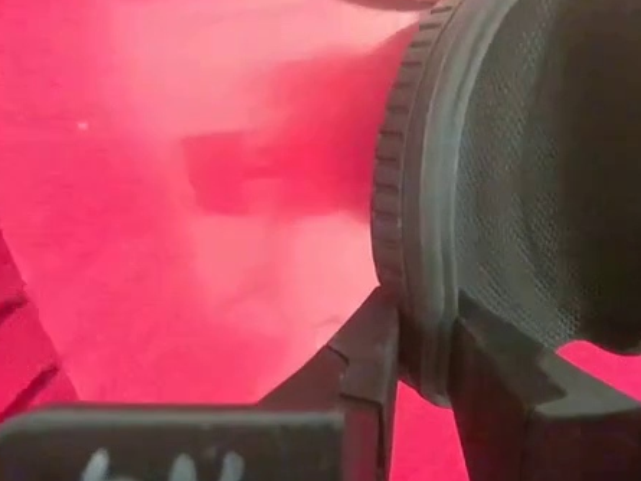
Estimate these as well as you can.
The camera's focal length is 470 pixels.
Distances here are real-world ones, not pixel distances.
The distance separating pixel 555,16 and pixel 102,131 is roughly 6.2 inches.
From where the picture was taken, pixel 566,249 is about 5.2 inches away.
The distance from the camera to pixel 519,20 is 4.5 inches.
In the depth comparison of pixel 455,455 and pixel 604,293, the closer one is pixel 604,293.
Pixel 102,131 has a depth from the camera of 7.2 inches.
The z-distance from the camera to pixel 574,68 is 4.9 inches.
From the lens, pixel 555,16 is about 4.6 inches away.
